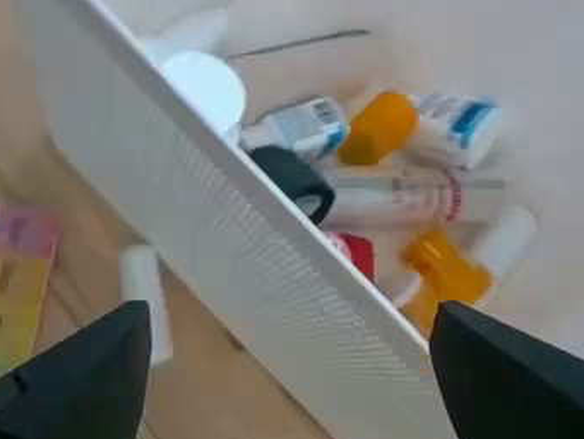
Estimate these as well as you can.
To bring the tool in line with the organiser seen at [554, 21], nudge it right.
Along the tool axis, the organiser sits beyond the tool tip by 0.31 metres.
Looking through the wrist camera, the vertical separation between the gripper's forward line and the organiser is 0.06 metres up.
